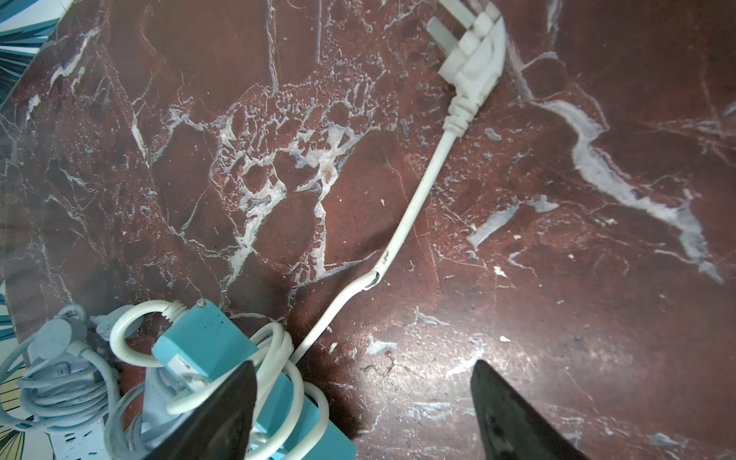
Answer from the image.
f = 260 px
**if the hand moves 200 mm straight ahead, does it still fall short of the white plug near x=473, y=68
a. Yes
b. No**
b. No

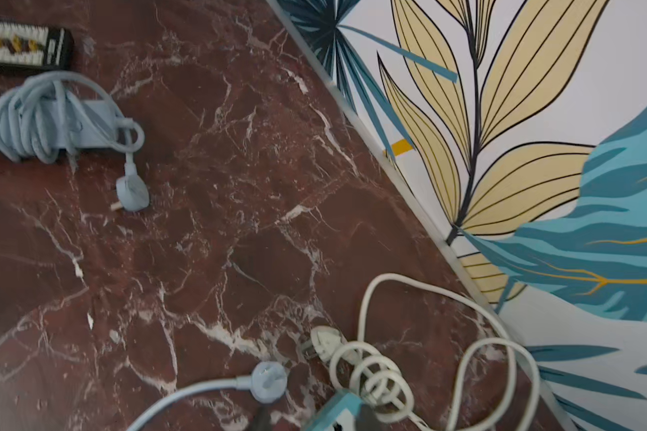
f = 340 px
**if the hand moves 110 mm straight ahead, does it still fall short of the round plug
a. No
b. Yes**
b. Yes

